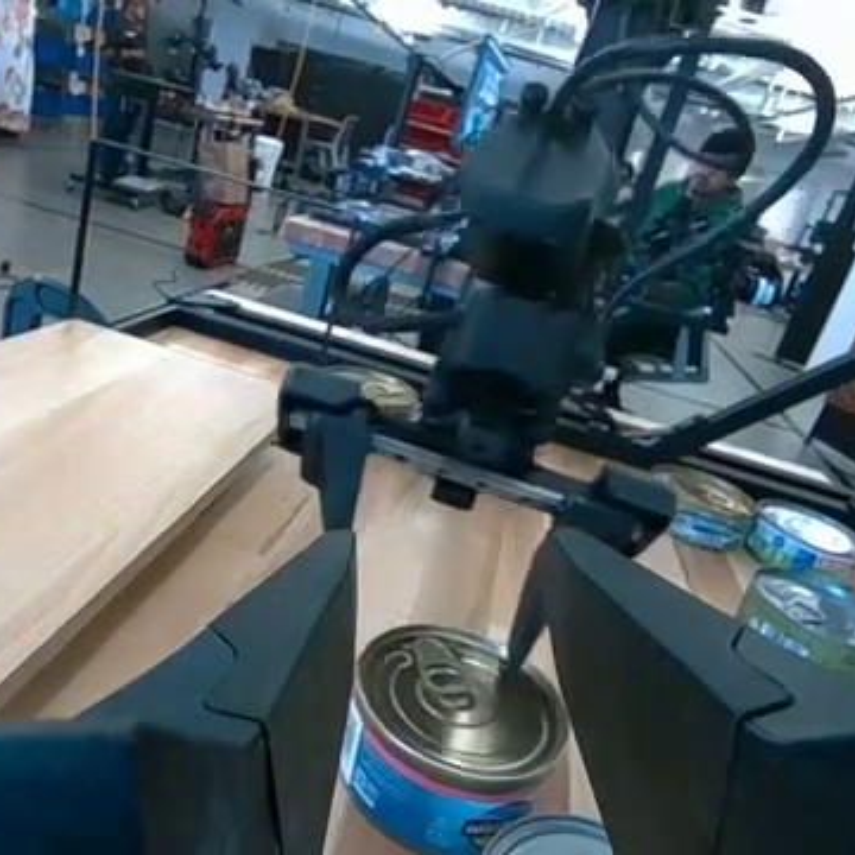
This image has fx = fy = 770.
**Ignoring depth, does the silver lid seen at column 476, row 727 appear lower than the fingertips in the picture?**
yes

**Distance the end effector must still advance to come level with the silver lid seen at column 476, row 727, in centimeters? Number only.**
13.3

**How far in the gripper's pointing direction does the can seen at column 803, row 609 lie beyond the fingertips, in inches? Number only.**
12.3

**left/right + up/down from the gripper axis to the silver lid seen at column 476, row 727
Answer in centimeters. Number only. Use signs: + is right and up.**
[+2.1, -14.3]

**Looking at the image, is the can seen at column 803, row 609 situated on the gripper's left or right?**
right

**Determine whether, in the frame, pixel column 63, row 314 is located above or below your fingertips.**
above

